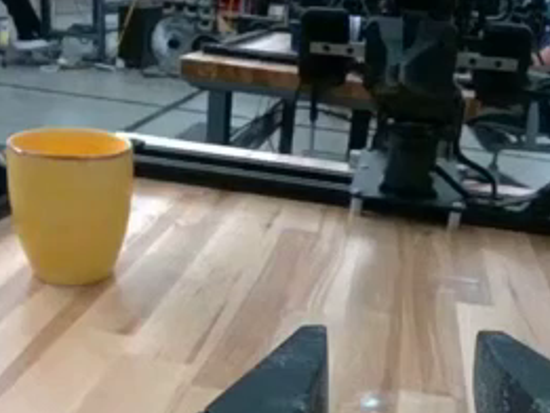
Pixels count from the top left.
The z-distance from the camera to the surface at (x=306, y=17) is 57.0 cm.
Of the surface at (x=20, y=283) and the surface at (x=306, y=197), the shallower in depth is the surface at (x=20, y=283).
As far as I can tell, the surface at (x=327, y=26) is 57.1 cm from the camera.
The distance of the surface at (x=327, y=26) from the surface at (x=494, y=230) is about 29.9 cm.
